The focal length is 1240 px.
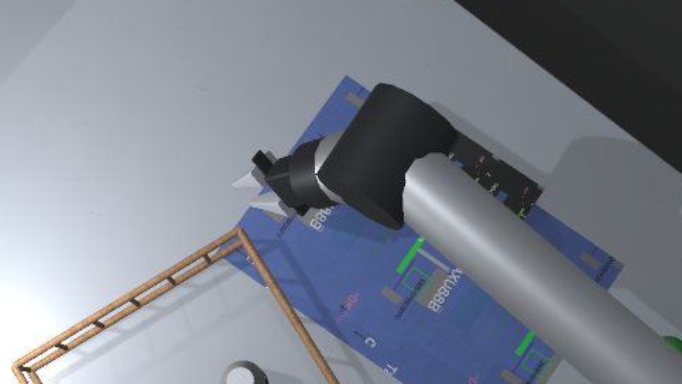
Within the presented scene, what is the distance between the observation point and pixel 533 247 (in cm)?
115.1

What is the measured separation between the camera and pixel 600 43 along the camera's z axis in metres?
2.015

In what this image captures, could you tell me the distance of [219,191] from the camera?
1552 mm

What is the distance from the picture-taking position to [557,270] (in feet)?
3.747

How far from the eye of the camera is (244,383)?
1380mm

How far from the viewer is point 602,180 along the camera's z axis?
61.28 inches

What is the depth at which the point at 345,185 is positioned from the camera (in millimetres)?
1181

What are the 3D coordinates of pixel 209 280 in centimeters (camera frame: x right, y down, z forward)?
(-16.1, 10.8, 152.9)

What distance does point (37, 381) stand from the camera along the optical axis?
149.2 cm

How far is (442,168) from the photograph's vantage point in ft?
3.876

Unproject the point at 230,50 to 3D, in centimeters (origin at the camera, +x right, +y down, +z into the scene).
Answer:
(-13.9, -17.9, 158.9)

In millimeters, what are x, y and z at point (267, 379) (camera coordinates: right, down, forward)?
(-89, 225, 1495)
